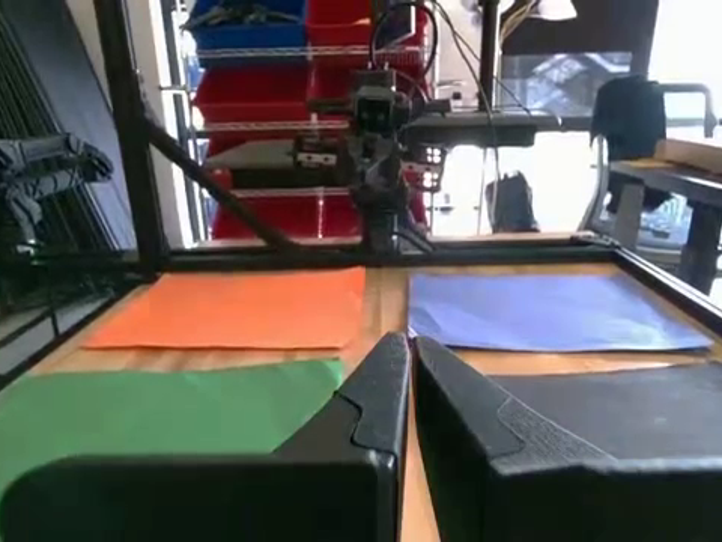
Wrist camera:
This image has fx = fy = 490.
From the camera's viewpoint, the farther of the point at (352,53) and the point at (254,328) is the point at (352,53).
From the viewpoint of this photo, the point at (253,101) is 220 cm away.
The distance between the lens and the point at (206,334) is 55 cm.
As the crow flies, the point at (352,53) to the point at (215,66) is 62 cm.
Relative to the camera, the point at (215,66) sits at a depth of 220 cm.
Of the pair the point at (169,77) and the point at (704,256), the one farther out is the point at (169,77).
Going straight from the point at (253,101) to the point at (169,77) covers 50 cm.
